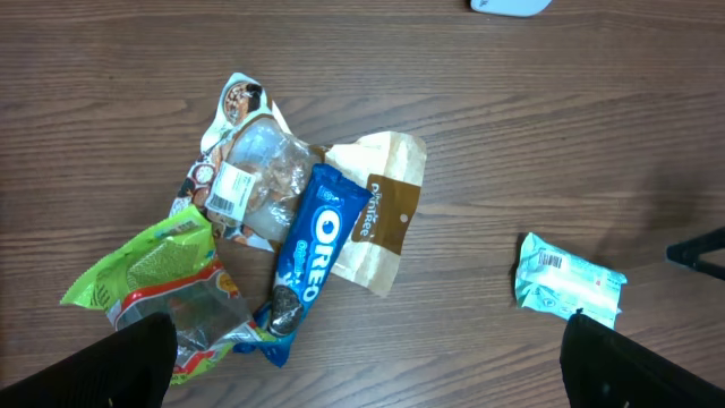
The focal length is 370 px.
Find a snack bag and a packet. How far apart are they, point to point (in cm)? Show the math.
Snack bag: pixel (162, 275), depth ≈ 30.9 cm
Packet: pixel (562, 285), depth ≈ 38.4 cm
Offset across the image ≈ 37.9 cm
Depth offset = 38.4 - 30.9 = 7.5 cm
Total distance = √(offset across the image² + depth offset²) = √(37.9² + 7.5²) = 38.6 cm
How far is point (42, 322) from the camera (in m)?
0.339
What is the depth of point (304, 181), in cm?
32.9
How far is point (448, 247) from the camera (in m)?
0.403
